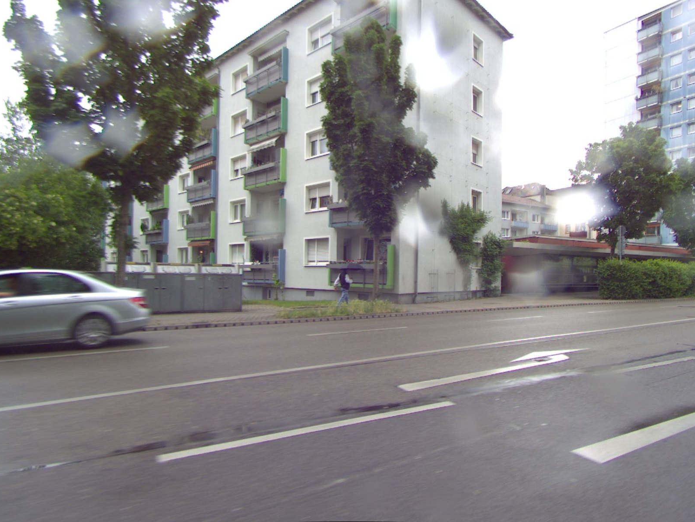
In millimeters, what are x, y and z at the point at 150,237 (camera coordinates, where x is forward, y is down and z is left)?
(37013, -1932, 16971)

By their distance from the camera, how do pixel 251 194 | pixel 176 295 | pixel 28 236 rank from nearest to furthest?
pixel 176 295
pixel 28 236
pixel 251 194

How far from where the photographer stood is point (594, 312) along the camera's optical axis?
14575 mm

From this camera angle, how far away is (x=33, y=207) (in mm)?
18597

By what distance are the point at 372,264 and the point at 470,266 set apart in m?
9.77

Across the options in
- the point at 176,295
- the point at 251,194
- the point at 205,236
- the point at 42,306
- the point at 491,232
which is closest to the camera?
the point at 42,306

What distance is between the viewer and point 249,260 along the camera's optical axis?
25545 millimetres

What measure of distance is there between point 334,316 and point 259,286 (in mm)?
13884

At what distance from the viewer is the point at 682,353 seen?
303 inches

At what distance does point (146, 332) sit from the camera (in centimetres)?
830

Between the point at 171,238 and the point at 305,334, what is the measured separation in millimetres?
28651

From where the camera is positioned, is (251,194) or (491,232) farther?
(251,194)

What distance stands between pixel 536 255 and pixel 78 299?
1083 inches

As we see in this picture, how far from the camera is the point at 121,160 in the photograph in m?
10.6

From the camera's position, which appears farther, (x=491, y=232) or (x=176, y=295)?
(x=491, y=232)

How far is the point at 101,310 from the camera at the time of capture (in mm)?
7860

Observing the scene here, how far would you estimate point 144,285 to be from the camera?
844 cm

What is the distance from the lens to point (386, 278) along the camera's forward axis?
60.9 ft

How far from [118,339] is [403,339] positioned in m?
5.57

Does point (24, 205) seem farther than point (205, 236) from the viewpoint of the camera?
No

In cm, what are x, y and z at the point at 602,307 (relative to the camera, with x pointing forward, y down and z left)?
(1648, 174, -990)

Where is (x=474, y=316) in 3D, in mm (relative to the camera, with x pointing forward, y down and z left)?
(13245, 1648, -3938)

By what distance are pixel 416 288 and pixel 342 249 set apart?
188 inches
